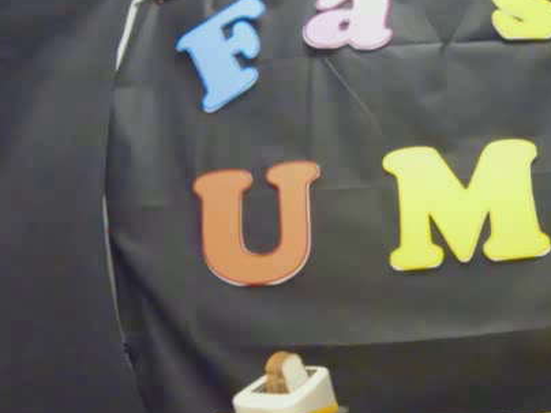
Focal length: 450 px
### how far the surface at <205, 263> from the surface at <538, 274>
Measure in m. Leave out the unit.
0.644

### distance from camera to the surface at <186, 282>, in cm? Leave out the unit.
91.9

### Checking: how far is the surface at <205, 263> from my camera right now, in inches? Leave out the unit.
36.0

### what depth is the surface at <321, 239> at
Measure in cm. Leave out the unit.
81.4

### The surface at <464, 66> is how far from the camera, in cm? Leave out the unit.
74.4

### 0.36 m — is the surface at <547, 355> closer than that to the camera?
no

